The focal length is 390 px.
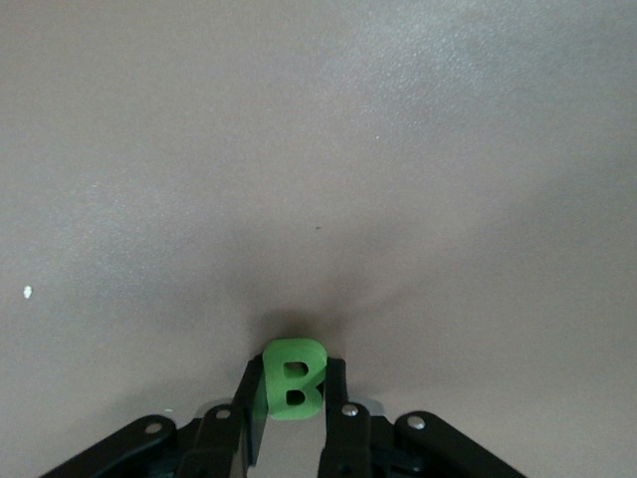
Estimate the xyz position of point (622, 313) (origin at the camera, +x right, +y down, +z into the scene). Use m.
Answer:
(0.119, 0.029, 0.151)

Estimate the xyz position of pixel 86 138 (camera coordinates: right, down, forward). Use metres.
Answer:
(-0.088, -0.038, 0.144)

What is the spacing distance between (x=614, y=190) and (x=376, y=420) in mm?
121

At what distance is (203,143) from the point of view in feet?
0.469

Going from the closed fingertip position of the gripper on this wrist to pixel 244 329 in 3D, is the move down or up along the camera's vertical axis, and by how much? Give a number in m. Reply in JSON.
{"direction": "up", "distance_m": 0.024}

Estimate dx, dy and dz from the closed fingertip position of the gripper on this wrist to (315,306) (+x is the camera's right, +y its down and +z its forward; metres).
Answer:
(0.009, -0.034, -0.011)

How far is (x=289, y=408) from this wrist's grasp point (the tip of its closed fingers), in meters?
0.016

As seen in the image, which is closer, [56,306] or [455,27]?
[455,27]

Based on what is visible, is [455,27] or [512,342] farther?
[512,342]

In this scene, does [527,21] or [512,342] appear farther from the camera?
[512,342]

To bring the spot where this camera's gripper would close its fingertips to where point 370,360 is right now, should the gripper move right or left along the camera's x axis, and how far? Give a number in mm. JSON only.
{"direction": "right", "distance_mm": 31}

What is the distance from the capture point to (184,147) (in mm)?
143

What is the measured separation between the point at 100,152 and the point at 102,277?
4.9 centimetres

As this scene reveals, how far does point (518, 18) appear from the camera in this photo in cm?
13.3

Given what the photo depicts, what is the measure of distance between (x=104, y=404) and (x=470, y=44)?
20.4 centimetres

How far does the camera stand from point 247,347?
6.19 inches

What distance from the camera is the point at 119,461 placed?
0.311 feet

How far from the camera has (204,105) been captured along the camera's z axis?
0.141 m

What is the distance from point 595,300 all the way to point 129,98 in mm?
194

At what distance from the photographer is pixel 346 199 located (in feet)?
0.476

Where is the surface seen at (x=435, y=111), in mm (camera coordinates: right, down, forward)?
(41, -47, 139)

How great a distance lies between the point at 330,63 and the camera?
0.449ft

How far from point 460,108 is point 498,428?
5.21 inches

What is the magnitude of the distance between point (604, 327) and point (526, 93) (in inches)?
3.82

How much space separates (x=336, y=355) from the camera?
0.514ft
